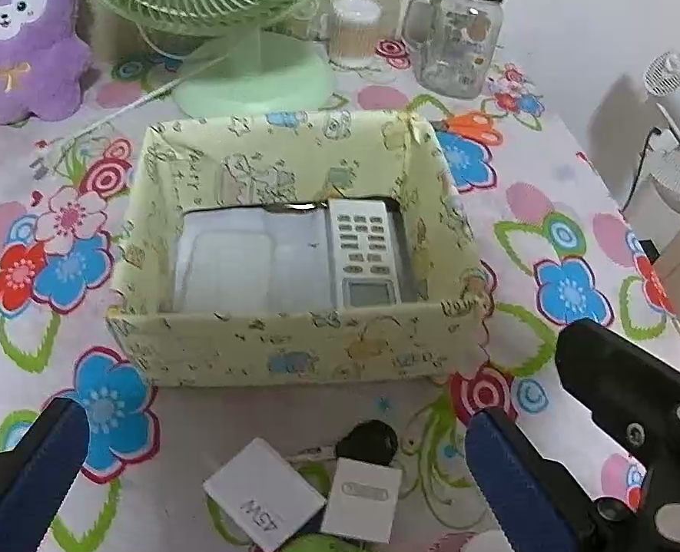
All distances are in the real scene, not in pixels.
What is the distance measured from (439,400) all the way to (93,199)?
328 millimetres

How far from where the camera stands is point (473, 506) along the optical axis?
0.270m

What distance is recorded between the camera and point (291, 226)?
0.363 m

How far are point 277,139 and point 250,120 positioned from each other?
0.023 metres

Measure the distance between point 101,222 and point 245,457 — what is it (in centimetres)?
23.4

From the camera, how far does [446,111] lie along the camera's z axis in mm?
483

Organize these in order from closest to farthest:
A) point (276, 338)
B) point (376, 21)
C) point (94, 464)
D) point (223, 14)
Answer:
point (276, 338), point (94, 464), point (223, 14), point (376, 21)

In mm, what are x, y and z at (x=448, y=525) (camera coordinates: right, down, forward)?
(72, 155, 262)

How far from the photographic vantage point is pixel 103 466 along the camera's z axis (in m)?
0.255

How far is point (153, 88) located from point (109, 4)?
0.169m

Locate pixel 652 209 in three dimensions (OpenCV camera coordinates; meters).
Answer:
(0.911, -0.184, 1.135)

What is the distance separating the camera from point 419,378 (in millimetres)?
314

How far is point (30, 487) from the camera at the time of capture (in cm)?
7.1

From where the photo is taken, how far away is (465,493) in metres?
0.274

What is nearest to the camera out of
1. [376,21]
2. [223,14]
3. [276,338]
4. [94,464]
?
[276,338]

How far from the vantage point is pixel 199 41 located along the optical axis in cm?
50.0

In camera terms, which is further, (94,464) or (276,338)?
(94,464)

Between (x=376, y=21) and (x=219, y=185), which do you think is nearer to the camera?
(x=219, y=185)

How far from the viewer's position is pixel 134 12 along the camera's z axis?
11.98 inches

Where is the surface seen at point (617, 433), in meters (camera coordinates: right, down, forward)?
(0.057, 0.031, 0.080)

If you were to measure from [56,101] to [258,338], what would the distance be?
38.0 centimetres

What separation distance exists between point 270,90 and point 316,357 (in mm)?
299
